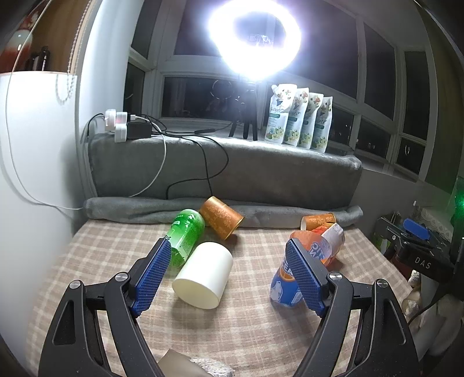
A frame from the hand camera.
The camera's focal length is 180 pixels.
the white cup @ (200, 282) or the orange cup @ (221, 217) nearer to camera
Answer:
white cup
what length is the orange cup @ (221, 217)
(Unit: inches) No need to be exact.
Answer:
3
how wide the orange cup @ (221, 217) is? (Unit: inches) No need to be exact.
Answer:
2
